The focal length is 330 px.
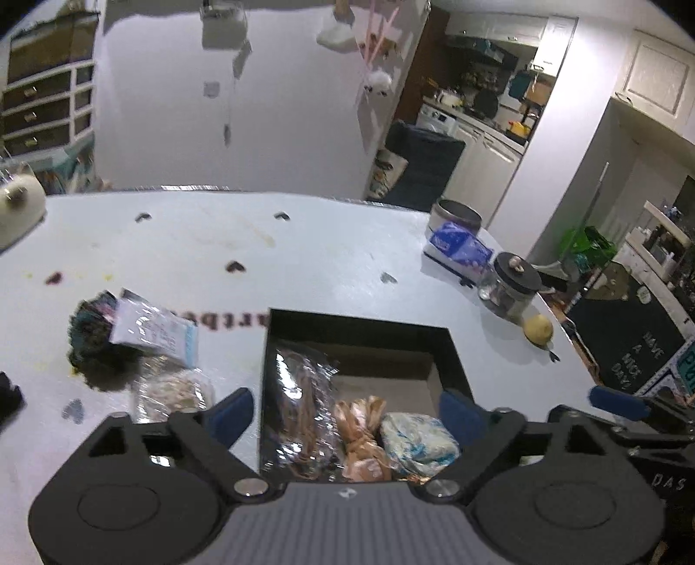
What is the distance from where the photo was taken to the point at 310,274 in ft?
1.526

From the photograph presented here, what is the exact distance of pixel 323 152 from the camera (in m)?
1.123

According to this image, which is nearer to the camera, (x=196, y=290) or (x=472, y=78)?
(x=196, y=290)

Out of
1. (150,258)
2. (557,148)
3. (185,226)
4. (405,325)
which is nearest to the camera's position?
(405,325)

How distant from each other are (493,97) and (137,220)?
3047 millimetres

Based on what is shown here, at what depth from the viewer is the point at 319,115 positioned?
1.008 meters

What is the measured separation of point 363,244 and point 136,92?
1.035 m

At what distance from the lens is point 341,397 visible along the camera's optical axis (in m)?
0.331

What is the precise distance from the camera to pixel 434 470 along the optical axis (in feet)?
0.810

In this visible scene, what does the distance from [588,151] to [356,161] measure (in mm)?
1235

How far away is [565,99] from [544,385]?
179.3cm

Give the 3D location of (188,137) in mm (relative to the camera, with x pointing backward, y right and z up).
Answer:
(-943, -576, 656)

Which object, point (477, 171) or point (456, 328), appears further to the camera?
point (477, 171)

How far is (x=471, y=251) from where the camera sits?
53.9 centimetres

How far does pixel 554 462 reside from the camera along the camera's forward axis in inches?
2.29

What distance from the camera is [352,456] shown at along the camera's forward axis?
0.257 meters

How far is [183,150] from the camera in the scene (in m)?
0.972

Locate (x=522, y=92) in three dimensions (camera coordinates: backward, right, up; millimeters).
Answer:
(-1917, 1473, 1880)

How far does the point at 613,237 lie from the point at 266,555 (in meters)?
2.255

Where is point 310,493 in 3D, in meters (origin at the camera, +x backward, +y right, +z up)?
(-0.062, -0.008, -0.038)

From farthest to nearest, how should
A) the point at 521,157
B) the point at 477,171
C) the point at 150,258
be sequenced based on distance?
the point at 477,171 > the point at 521,157 > the point at 150,258

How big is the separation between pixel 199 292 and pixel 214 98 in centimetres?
91.6

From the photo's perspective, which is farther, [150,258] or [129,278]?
[150,258]
